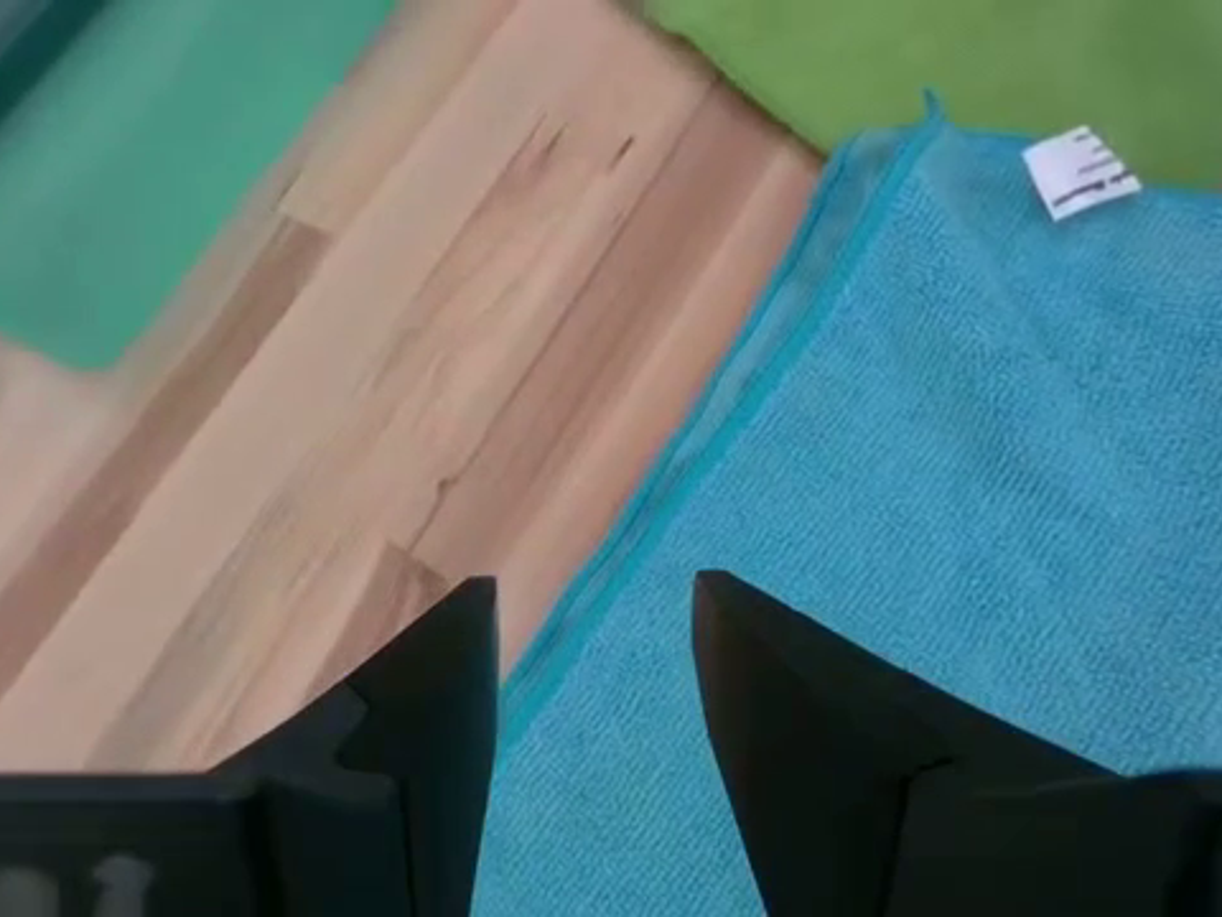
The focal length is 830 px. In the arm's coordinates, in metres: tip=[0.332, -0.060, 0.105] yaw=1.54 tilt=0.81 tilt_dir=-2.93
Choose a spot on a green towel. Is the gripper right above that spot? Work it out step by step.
Green towel: pixel (1164, 72)
Going straight down, the gripper lands at: (664, 724)
Offset right in the image ≈ 0.157 m
Offset up in the image ≈ 0.173 m
Image right, in the arm's axes = (cos(yaw), sin(yaw)) = (cos(1.54), sin(1.54)) = (0.031, 1.000)
Image up, in the arm's axes = (-sin(yaw), cos(yaw)) = (-1.000, 0.031)
Move = offset right × image right + offset up × image up = 0.157 × (0.031, 1.000) + 0.173 × (-1.000, 0.031) = (-0.168, 0.162) m
Goal = tip + move = (0.332, -0.060) + (-0.168, 0.162) = (0.164, 0.102) m
Length of the move = √((-0.168)² + 0.162²) = 0.233 m
Lined up (within 0.02 m)? 0.233 ≥ 0.02, so no
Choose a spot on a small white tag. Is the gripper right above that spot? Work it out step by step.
Small white tag: pixel (1080, 174)
Going straight down, the gripper lands at: (664, 724)
Offset right in the image ≈ 0.123 m
Offset up in the image ≈ 0.136 m
Image right, in the arm's axes = (cos(yaw), sin(yaw)) = (cos(1.54), sin(1.54)) = (0.031, 1.000)
Image up, in the arm's axes = (-sin(yaw), cos(yaw)) = (-1.000, 0.031)
Move = offset right × image right + offset up × image up = 0.123 × (0.031, 1.000) + 0.136 × (-1.000, 0.031) = (-0.132, 0.127) m
Goal = tip + move = (0.332, -0.060) + (-0.132, 0.127) = (0.200, 0.067) m
Length of the move = √((-0.132)² + 0.127²) = 0.183 m
Lined up (within 0.02 m)? 0.183 ≥ 0.02, so no
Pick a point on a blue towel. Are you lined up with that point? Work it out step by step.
Blue towel: pixel (991, 459)
Going straight down, the gripper lands at: (664, 724)
Offset right in the image ≈ 0.088 m
Offset up in the image ≈ 0.061 m
Image right, in the arm's axes = (cos(yaw), sin(yaw)) = (cos(1.54), sin(1.54)) = (0.031, 1.000)
Image up, in the arm's axes = (-sin(yaw), cos(yaw)) = (-1.000, 0.031)
Move = offset right × image right + offset up × image up = 0.088 × (0.031, 1.000) + 0.061 × (-1.000, 0.031) = (-0.058, 0.090) m
Goal = tip + move = (0.332, -0.060) + (-0.058, 0.090) = (0.274, 0.030) m
Length of the move = √((-0.058)² + 0.090²) = 0.107 m
Lined up (within 0.02 m)? 0.107 ≥ 0.02, so no
